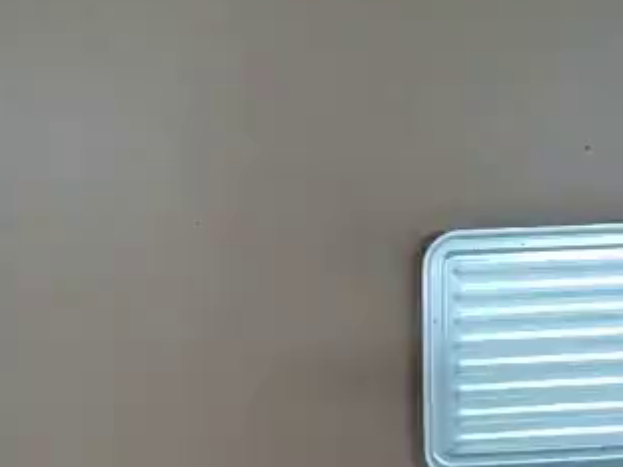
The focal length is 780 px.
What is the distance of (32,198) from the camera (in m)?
0.575

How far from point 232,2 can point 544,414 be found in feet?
1.293

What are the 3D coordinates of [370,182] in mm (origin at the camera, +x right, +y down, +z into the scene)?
(44, -37, 594)

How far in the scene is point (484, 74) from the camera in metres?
0.596

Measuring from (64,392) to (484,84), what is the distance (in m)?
0.395

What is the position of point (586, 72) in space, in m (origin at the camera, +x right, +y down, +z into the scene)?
(0.204, -0.118, 0.602)

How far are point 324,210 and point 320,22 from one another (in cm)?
13.6

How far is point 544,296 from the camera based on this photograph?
0.605m

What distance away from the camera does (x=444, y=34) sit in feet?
1.942

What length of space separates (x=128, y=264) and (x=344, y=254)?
0.164 m

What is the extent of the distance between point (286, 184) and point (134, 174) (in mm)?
113

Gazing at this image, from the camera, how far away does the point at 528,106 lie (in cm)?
60.0

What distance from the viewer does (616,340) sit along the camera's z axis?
0.613 m

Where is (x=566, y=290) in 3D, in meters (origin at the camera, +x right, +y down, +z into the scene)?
(0.197, 0.045, 0.607)

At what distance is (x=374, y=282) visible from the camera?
598 millimetres

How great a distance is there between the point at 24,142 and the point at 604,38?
436 millimetres

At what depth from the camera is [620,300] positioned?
611 millimetres

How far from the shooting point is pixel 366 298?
1.962 feet
